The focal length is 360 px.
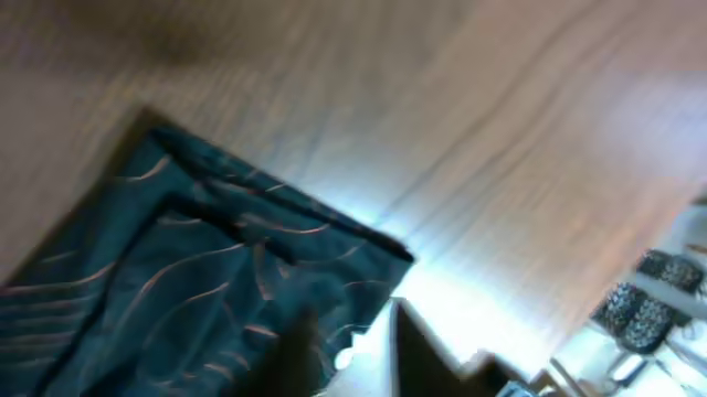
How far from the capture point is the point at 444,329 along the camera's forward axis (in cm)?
25.4

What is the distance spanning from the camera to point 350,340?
22.9cm

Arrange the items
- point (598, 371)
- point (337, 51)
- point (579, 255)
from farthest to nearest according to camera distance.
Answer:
point (598, 371)
point (579, 255)
point (337, 51)

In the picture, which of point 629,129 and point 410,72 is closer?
point 410,72

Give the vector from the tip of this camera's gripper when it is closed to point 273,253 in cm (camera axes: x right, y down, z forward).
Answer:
(-4.1, -0.5, 9.8)

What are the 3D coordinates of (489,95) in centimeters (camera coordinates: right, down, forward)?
(8.1, -5.9, 20.8)

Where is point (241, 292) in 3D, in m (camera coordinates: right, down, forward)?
(-0.058, 0.051, 0.191)

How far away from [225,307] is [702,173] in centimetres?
38.1

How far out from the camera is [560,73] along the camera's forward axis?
0.22 metres

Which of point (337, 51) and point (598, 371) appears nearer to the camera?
point (337, 51)

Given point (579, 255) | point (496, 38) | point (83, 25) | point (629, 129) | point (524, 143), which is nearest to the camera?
point (83, 25)

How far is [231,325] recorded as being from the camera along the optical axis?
194mm

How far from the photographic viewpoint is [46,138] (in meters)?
0.15

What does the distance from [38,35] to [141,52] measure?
3.5cm

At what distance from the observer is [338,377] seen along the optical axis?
0.24 metres

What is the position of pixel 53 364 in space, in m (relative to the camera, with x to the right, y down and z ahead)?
(-0.142, 0.080, 0.170)

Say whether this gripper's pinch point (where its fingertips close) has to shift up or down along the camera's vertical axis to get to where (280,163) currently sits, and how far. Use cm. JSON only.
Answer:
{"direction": "up", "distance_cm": 5.2}

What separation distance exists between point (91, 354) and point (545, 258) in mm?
288

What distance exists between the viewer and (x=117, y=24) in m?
0.14

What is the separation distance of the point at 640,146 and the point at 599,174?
0.04 m

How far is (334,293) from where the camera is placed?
211 millimetres

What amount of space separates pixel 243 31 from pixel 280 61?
2.0 centimetres

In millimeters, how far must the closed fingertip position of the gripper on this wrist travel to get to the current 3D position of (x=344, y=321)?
133

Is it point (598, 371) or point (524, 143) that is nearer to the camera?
point (524, 143)

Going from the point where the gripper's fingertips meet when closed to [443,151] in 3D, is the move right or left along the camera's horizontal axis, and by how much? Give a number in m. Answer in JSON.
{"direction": "right", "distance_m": 0.054}

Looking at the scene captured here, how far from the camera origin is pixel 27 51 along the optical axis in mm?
136

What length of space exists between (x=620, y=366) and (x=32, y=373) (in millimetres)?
2572
